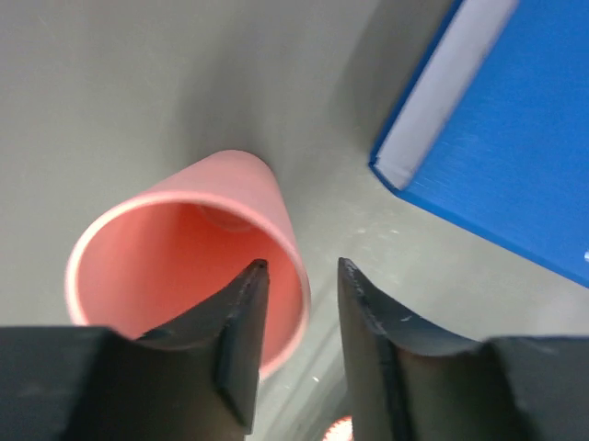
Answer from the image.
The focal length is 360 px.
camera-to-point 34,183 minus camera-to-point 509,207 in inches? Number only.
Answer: 2.6
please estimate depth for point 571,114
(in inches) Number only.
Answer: 6.3
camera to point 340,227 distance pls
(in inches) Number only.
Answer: 10.3
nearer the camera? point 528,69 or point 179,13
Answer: point 528,69
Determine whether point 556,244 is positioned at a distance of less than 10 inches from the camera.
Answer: yes
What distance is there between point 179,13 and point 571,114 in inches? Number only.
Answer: 8.3
